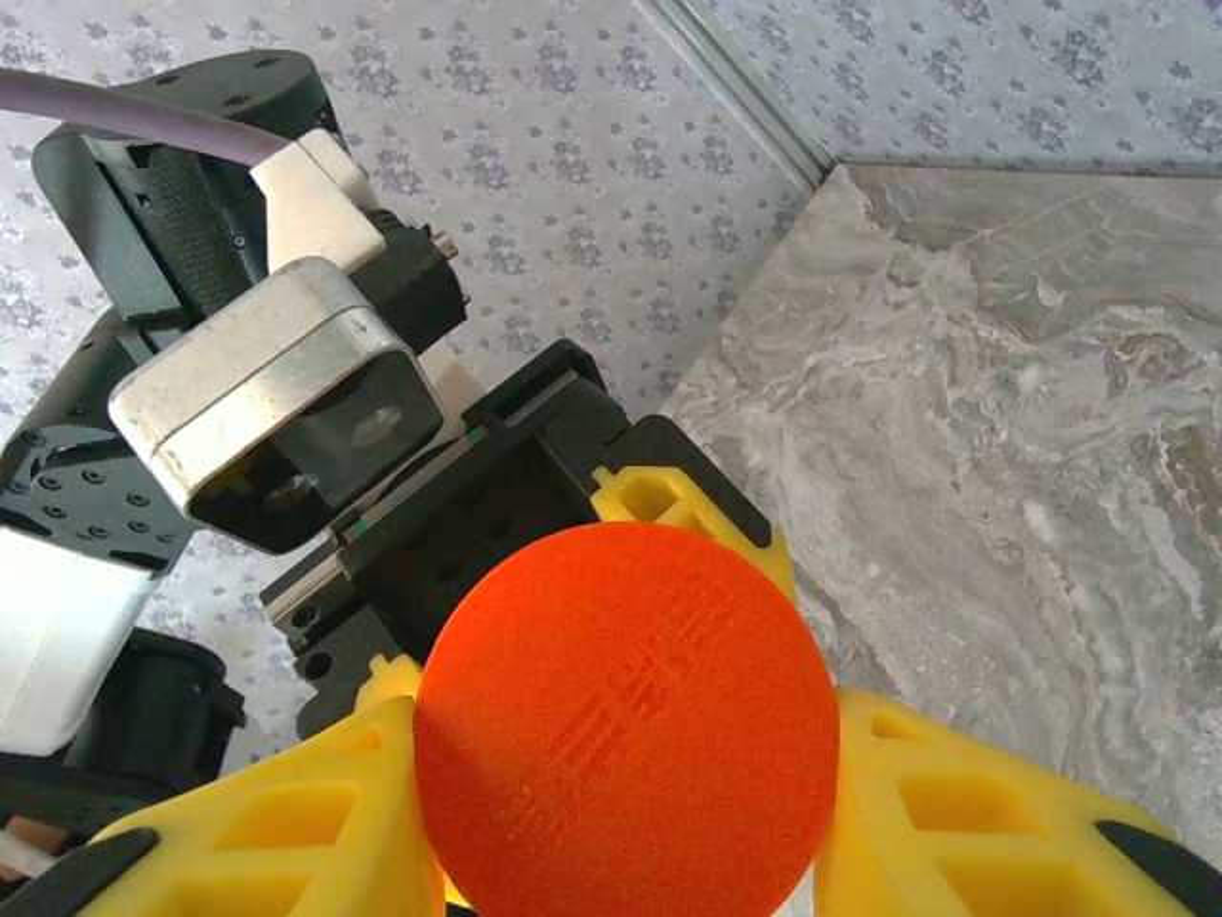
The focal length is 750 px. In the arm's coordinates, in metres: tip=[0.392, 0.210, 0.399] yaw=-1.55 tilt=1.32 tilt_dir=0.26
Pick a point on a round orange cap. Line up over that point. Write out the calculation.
Round orange cap: pixel (627, 717)
Where the gripper would land: (621, 741)
Gap right in the image ≈ 0.013 m
Gap up in the image ≈ -0.006 m (measured in the arm's xy plane; from this camera angle, the point appears above the landing spot)
Image right, in the arm's axes = (cos(yaw), sin(yaw)) = (cos(-1.55), sin(-1.55)) = (0.021, -1.000)
Image up, in the arm's axes = (-sin(yaw), cos(yaw)) = (1.000, 0.021)
Move = gap right * image right + gap up * image up = 0.013 * (0.021, -1.000) + (-0.006) * (1.000, 0.021) = (-0.006, -0.013) m
Target = tip + move = (0.392, 0.210) + (-0.006, -0.013) = (0.386, 0.197) m
Length of the move = sqrt((-0.006)^2 + (-0.013)^2) = 0.014 m
Already lined up (within 0.02 m)? 0.014 < 0.02, so yes
